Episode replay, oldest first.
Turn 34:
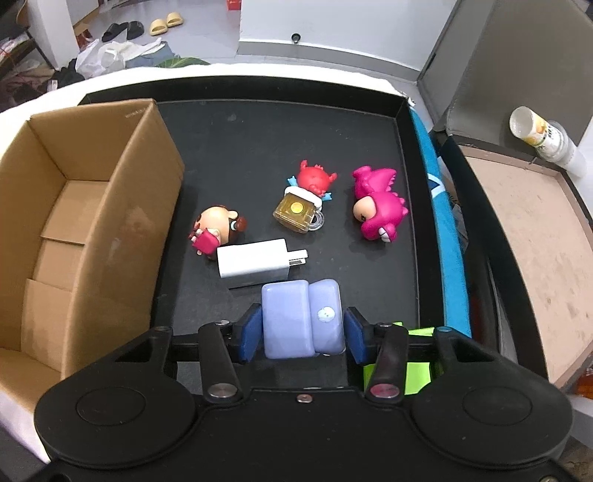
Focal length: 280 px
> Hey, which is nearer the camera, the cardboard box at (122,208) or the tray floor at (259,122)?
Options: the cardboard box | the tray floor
the cardboard box
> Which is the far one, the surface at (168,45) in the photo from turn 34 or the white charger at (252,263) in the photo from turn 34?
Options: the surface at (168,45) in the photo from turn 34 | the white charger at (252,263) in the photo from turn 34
the surface at (168,45) in the photo from turn 34
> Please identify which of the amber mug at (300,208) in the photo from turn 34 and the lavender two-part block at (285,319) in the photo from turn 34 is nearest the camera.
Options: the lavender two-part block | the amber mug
the lavender two-part block
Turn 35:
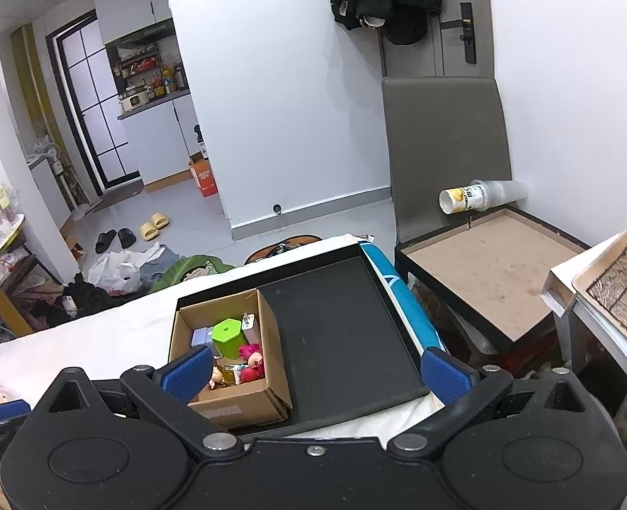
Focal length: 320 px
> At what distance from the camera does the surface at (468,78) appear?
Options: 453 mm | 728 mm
728 mm
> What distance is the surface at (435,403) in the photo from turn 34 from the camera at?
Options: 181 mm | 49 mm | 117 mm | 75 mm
49 mm
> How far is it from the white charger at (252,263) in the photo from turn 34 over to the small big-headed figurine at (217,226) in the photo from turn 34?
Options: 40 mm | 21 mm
40 mm
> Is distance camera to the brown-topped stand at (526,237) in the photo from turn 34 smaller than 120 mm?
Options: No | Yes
No
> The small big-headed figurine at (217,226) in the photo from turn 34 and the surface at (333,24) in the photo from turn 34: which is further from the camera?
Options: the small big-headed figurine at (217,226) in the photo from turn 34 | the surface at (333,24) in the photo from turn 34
the surface at (333,24) in the photo from turn 34
